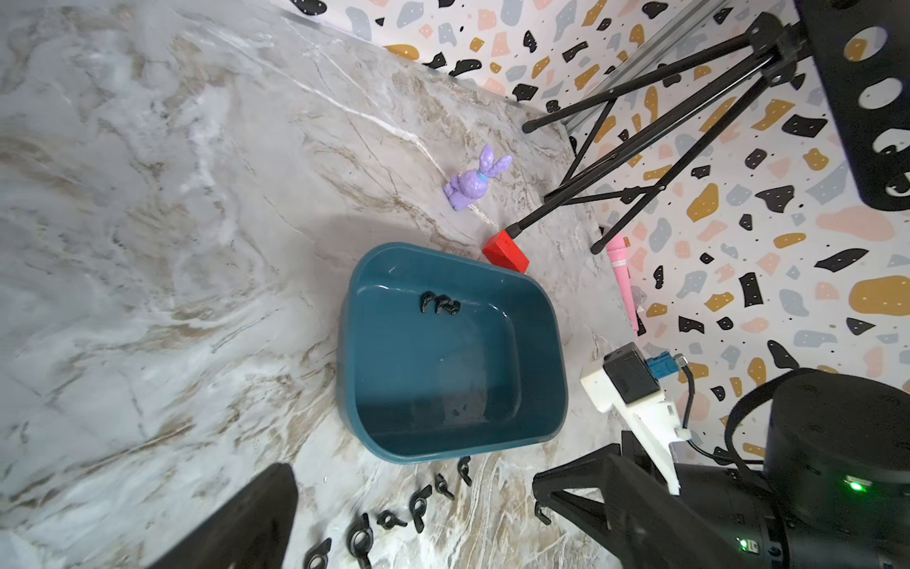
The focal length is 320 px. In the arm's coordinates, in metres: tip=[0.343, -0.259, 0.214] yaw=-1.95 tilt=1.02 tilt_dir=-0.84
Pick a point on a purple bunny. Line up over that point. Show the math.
Purple bunny: pixel (466, 188)
Spot straight below the gripper: (298, 455)
Offset right in the picture: about 0.129 m
Offset up in the picture: about 0.266 m
Picture right, in the arm's axes = (cos(yaw), sin(yaw)) = (cos(-1.95), sin(-1.95)) = (-0.370, -0.929)
Picture up, in the arm's axes = (-sin(yaw), cos(yaw)) = (0.929, -0.370)
Move = offset right * picture right + offset up * picture up = 0.129 * (-0.370, -0.929) + 0.266 * (0.929, -0.370) = (0.199, -0.218) m
Goal = tip + move = (0.343, -0.259) + (0.199, -0.218) = (0.542, -0.477) m
Distance to move = sqrt(0.199^2 + (-0.218)^2) = 0.295 m
Lined up before the move (within 0.02 m)? 0.295 >= 0.02, so no
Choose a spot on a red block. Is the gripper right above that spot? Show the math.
Red block: pixel (504, 253)
Spot straight below the gripper: (298, 455)
Offset right in the picture: about 0.200 m
Offset up in the picture: about 0.213 m
Picture right, in the arm's axes = (cos(yaw), sin(yaw)) = (cos(-1.95), sin(-1.95)) = (-0.370, -0.929)
Picture up, in the arm's axes = (-sin(yaw), cos(yaw)) = (0.929, -0.370)
Move = offset right * picture right + offset up * picture up = 0.200 * (-0.370, -0.929) + 0.213 * (0.929, -0.370) = (0.124, -0.265) m
Goal = tip + move = (0.343, -0.259) + (0.124, -0.265) = (0.467, -0.524) m
Distance to move = sqrt(0.124^2 + (-0.265)^2) = 0.293 m
Lined up (within 0.02 m)? 0.293 >= 0.02, so no
